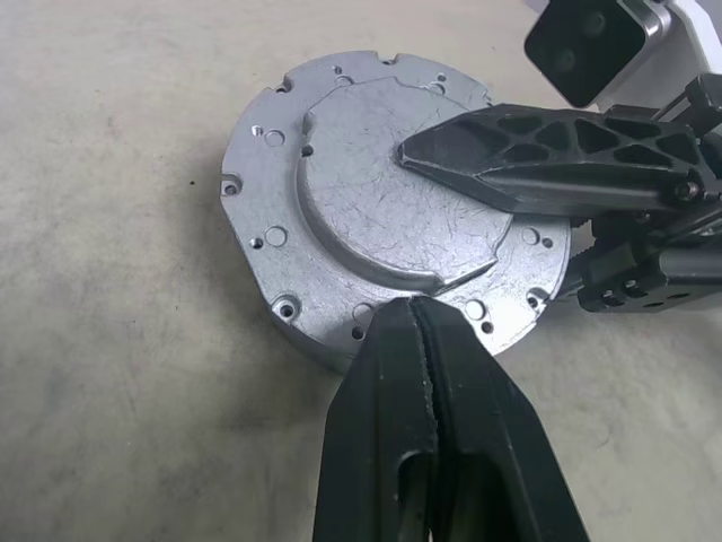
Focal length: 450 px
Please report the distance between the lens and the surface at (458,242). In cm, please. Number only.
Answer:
10
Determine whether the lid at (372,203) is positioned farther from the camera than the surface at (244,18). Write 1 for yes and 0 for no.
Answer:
0
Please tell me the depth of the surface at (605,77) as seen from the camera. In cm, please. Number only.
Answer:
13
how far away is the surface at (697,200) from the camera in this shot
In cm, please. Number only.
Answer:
10
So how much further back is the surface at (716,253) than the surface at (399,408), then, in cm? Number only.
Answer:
5
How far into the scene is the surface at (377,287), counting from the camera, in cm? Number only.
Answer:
10
